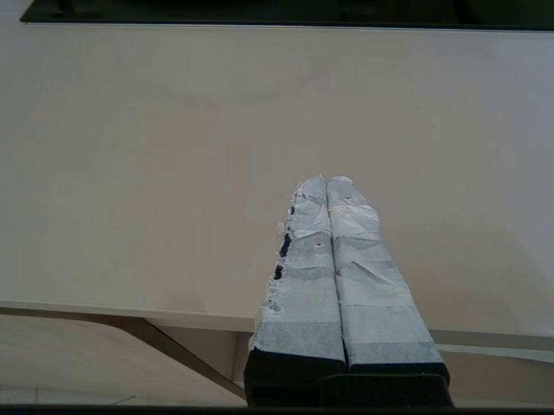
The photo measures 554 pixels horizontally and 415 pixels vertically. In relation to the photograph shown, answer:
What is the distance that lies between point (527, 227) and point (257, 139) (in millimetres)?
201

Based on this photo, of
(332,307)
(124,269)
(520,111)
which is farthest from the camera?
(520,111)

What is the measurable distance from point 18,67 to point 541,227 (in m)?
0.451

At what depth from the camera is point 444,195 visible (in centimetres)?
25.8

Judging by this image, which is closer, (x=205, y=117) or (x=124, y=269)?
(x=124, y=269)

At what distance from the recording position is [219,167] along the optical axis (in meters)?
0.282

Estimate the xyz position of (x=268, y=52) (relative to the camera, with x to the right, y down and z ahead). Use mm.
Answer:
(-8, -144, 350)

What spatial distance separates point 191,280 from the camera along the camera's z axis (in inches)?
9.24

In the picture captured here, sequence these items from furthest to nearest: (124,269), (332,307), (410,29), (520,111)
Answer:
(410,29) > (520,111) > (124,269) > (332,307)

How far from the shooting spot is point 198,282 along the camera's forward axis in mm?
234

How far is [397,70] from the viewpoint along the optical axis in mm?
329

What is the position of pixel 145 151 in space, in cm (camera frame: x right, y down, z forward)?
(-10.1, -4.3, 29.3)

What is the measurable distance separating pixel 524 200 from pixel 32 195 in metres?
0.348

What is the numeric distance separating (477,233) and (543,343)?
7.3 centimetres

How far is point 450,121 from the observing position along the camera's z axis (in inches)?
11.54

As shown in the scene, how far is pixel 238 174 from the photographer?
0.277m

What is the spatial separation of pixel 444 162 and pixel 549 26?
0.210 meters

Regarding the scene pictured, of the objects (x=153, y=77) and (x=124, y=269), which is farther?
(x=153, y=77)

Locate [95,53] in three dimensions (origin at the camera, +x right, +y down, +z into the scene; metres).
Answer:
(-0.170, -0.144, 0.359)

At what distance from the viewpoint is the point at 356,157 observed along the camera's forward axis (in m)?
0.279

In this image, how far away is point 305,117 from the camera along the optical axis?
0.303m

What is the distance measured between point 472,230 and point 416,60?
0.176 metres

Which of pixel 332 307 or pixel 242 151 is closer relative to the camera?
pixel 332 307
